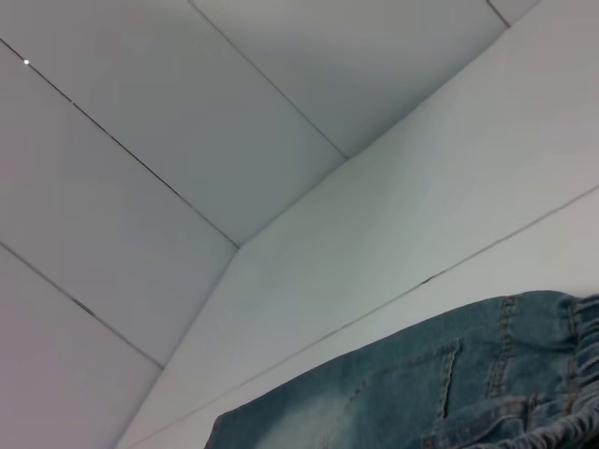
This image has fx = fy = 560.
quick check: pixel x=464, y=85 or the wall seen at x=141, y=186 closer to cam?
Pixel x=464, y=85.
camera to pixel x=490, y=333 distance pls
No need to be exact.
Approx. 38 cm.
What's the z-distance of pixel x=346, y=149 from the camera? No need to be exact.
Approx. 115 cm.
